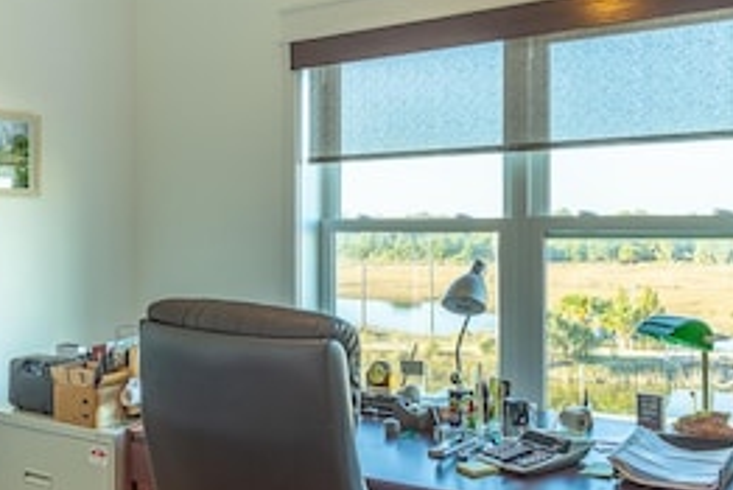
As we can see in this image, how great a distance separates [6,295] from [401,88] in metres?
1.70

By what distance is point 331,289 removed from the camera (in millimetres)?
3273

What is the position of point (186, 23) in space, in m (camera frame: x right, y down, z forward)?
(-0.76, -0.93, 3.57)

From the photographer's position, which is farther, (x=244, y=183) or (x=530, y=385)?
(x=244, y=183)

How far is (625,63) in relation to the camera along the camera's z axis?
257 centimetres

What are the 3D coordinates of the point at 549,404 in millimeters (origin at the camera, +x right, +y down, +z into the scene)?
(590, 513, 2750)

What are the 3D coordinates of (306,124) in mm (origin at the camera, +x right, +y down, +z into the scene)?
(-231, -462, 3270)

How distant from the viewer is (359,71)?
3.13 metres

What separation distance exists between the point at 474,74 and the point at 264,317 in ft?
5.13

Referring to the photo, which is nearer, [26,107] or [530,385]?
[530,385]

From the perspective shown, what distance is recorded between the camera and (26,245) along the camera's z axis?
333 cm

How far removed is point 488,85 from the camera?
9.31ft

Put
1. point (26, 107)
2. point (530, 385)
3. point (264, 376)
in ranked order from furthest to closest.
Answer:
point (26, 107) > point (530, 385) > point (264, 376)

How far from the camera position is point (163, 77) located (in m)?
3.65

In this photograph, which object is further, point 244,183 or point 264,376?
point 244,183

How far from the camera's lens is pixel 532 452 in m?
2.16

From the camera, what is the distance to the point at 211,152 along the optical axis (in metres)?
3.48

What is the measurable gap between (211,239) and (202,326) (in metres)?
1.87

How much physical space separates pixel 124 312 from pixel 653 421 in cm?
232

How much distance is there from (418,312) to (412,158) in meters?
0.55

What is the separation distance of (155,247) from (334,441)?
2317 millimetres

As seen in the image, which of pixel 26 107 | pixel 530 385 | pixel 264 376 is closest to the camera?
pixel 264 376

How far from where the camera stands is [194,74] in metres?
3.54
